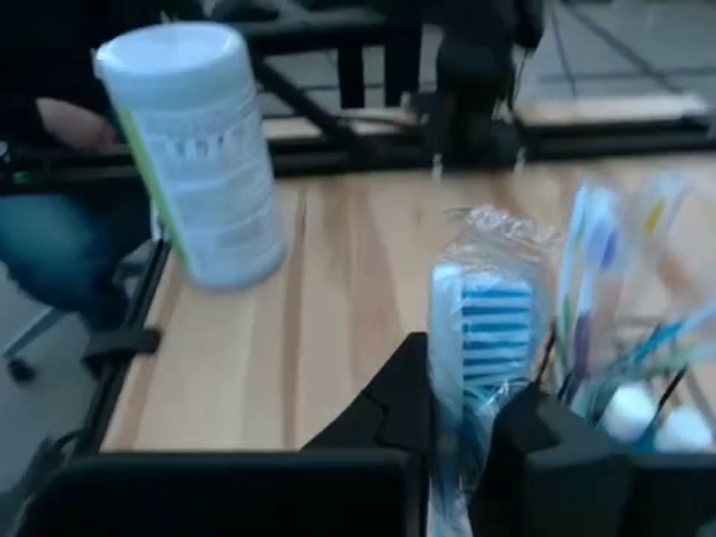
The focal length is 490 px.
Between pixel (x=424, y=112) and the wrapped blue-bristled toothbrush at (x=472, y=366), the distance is 25.3 inches.
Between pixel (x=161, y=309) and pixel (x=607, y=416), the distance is 15.3 inches.
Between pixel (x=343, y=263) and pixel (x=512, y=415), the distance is 17.3 inches.
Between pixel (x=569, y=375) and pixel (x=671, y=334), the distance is 2.6 inches.
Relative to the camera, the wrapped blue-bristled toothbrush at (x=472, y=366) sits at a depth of 3.1 inches.
